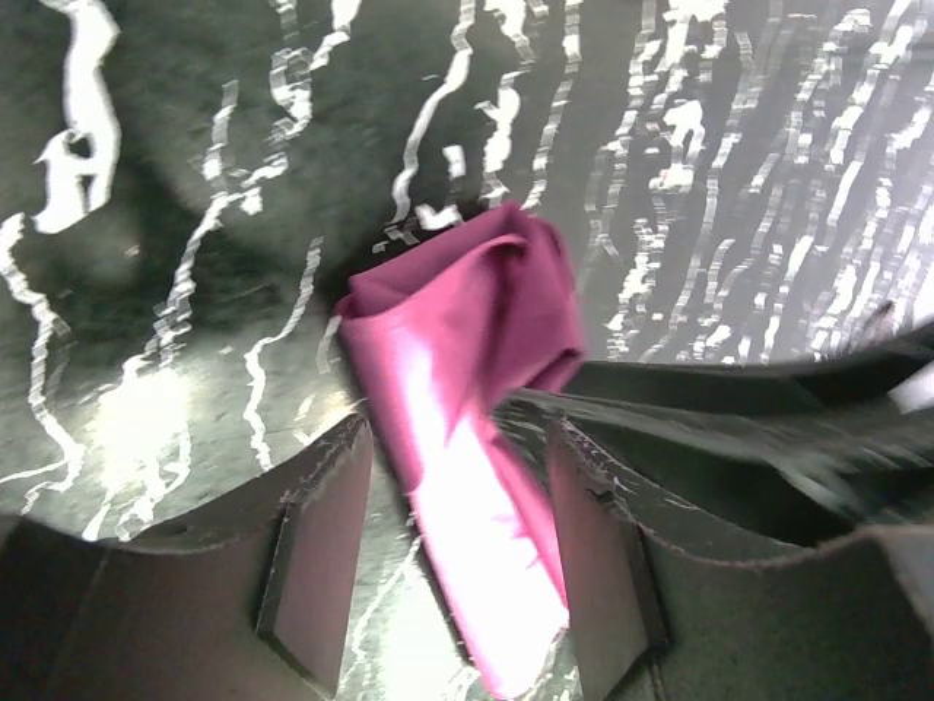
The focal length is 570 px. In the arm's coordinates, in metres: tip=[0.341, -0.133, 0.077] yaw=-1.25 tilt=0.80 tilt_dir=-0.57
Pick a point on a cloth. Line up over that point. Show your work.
Cloth: at (469, 320)
Spot straight below the gripper: (366, 367)
Offset right in the picture ≈ 0.038 m
Offset up in the picture ≈ 0.010 m
Picture right, in the arm's axes = (cos(yaw), sin(yaw)) = (cos(-1.25), sin(-1.25)) = (0.315, -0.949)
Picture up, in the arm's axes = (-sin(yaw), cos(yaw)) = (0.949, 0.315)
Move = offset right × picture right + offset up × picture up = 0.038 × (0.315, -0.949) + 0.010 × (0.949, 0.315) = (0.021, -0.033) m
New position = tip + move = (0.341, -0.133) + (0.021, -0.033) = (0.362, -0.166) m
Length of the move = √(0.021² + (-0.033)²) = 0.039 m
Lined up to begin with (within 0.02 m)? 0.039 ≥ 0.02, so no
